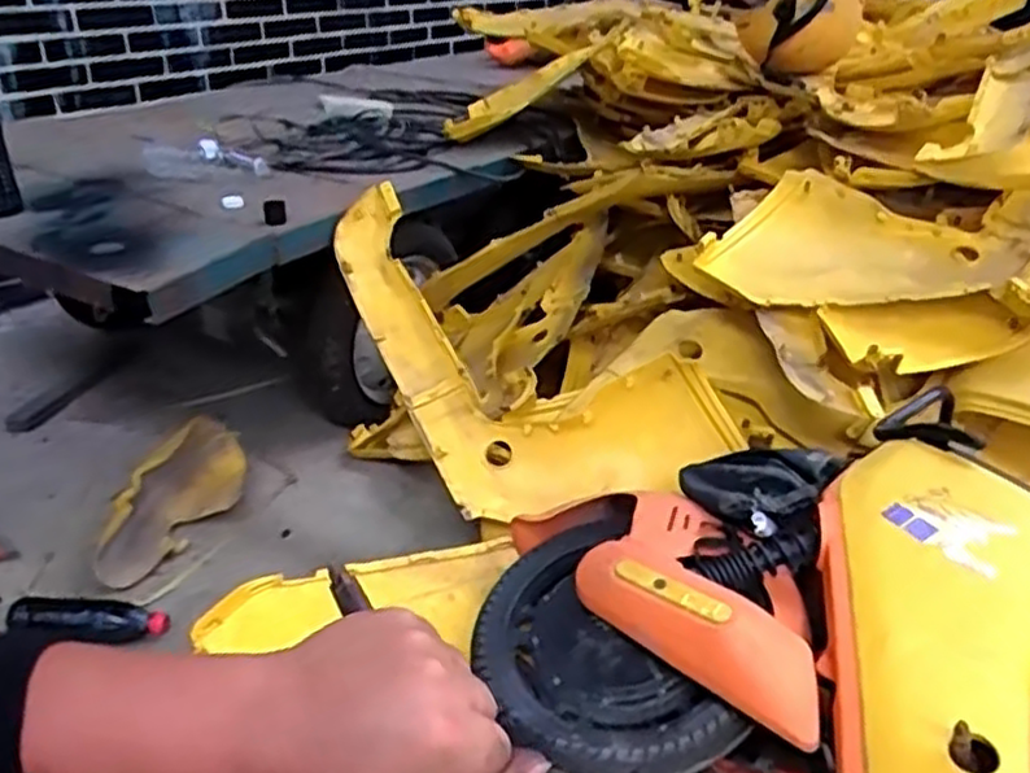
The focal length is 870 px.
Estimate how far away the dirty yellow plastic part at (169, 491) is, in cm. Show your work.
Edges: (92, 568), (239, 441)
Physical size ≈ 32.5 cm
Size in pixels = √((239 − 92)² + (568 − 441)²) = 194 px
Depth = focal length × physical size / size in pixels = 870 × 32.5 / 194 = 145.7 cm
